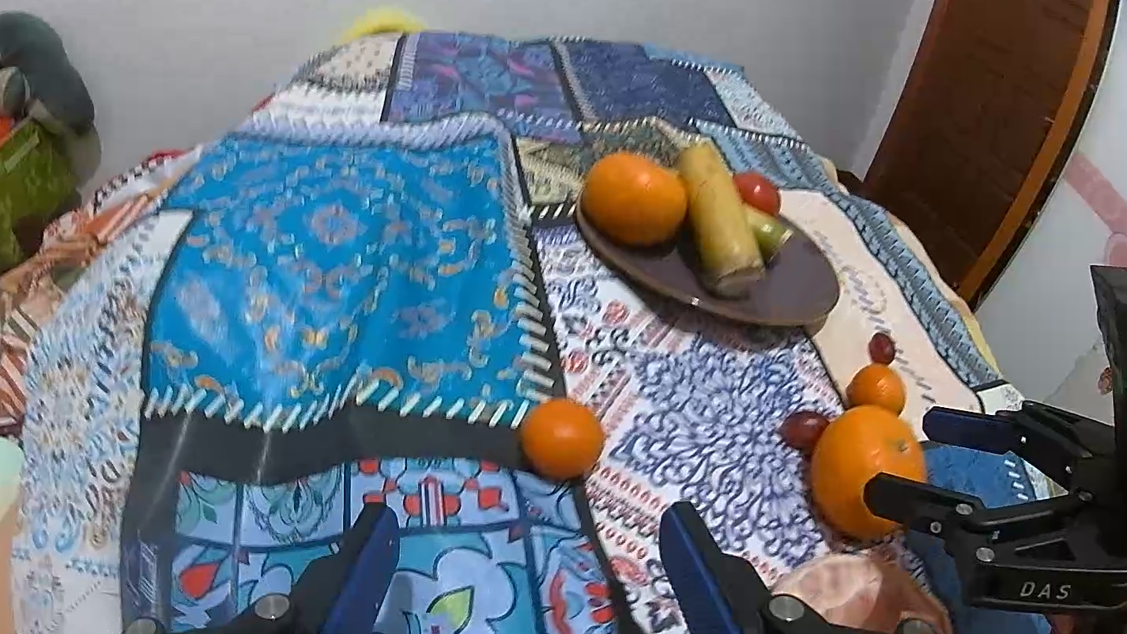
Question: To find the small round red tomato at pixel column 756, row 187 in the image after spotting the round orange fruit at pixel column 563, row 437, should I look right or left?
Answer: right

Question: When handing tools across in bottom-to-top image order, which of the round orange fruit at pixel column 563, row 437 or the large orange at pixel column 633, row 198 passes over first?
Answer: the round orange fruit

Question: To set a cup down right next to the small round red tomato at pixel column 756, row 187, which side of the image should it go on, left or right?
Answer: right

